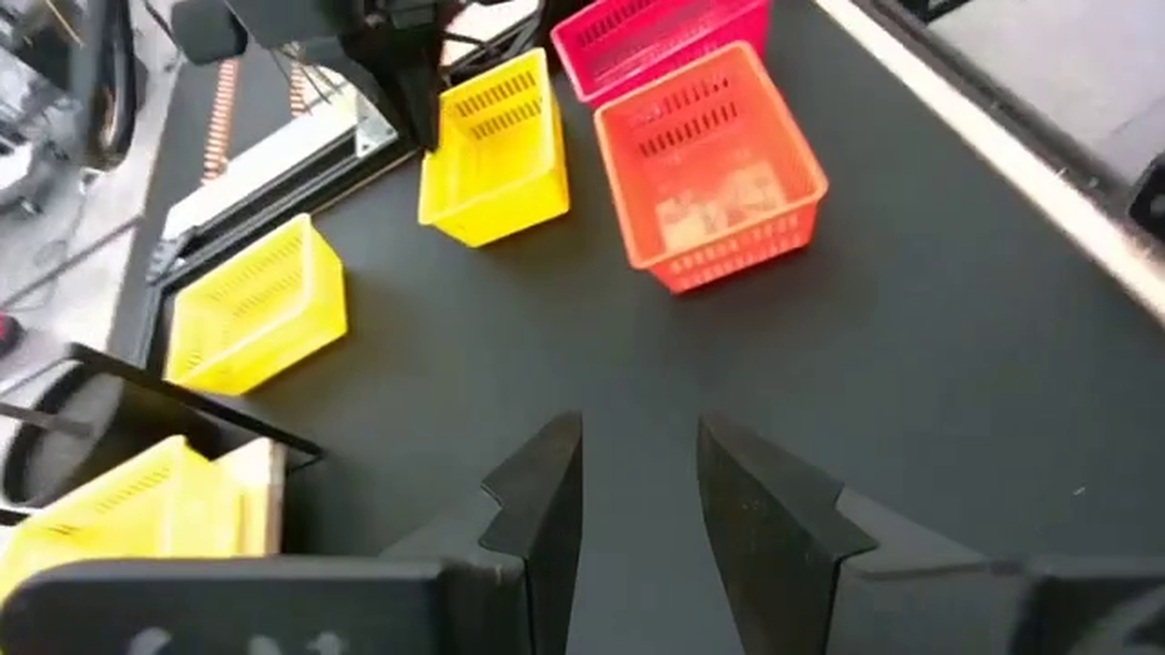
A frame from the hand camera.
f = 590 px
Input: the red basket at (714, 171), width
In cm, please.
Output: 11 cm
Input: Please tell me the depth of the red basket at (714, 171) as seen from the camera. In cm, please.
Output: 42 cm
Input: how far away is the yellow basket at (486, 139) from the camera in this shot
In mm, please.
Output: 535 mm
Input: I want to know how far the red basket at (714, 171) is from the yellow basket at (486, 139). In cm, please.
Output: 23 cm
